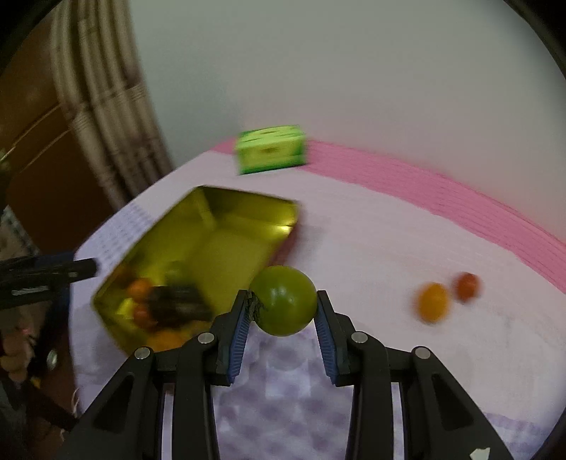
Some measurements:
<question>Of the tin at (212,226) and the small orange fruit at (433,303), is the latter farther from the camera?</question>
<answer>No</answer>
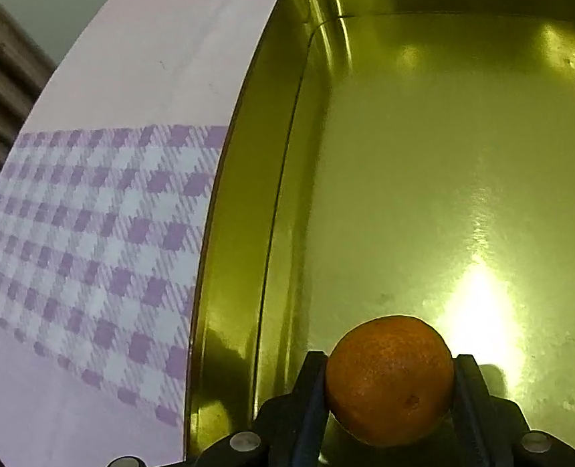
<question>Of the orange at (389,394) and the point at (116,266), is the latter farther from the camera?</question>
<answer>Yes</answer>
